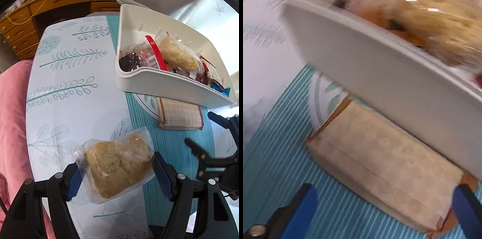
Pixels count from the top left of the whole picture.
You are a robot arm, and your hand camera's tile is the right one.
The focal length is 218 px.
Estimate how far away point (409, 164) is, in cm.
16.3
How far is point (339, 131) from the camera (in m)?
0.169
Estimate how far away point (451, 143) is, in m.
0.147
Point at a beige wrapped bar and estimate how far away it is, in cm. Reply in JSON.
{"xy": [390, 167], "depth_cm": 16.1}
